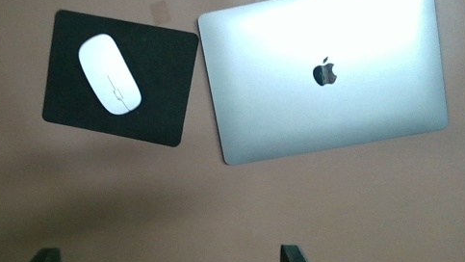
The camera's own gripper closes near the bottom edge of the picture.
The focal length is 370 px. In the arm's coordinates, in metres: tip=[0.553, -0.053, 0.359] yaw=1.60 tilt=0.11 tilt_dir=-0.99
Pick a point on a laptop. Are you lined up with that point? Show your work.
Laptop: at (333, 66)
Spot straight below the gripper: (214, 120)
Offset right in the image ~ 0.159 m
Offset up in the image ~ 0.070 m
Image right, in the arm's axes = (cos(yaw), sin(yaw)) = (cos(1.60), sin(1.60)) = (-0.029, 1.000)
Image up, in the arm's axes = (-sin(yaw), cos(yaw)) = (-1.000, -0.029)
Move = offset right * image right + offset up * image up = 0.159 * (-0.029, 1.000) + 0.070 * (-1.000, -0.029) = (-0.075, 0.157) m
Goal = tip + move = (0.553, -0.053) + (-0.075, 0.157) = (0.478, 0.104) m
Length of the move = sqrt((-0.075)**2 + 0.157**2) = 0.174 m
Lined up (within 0.02 m)? 0.174 >= 0.02, so no
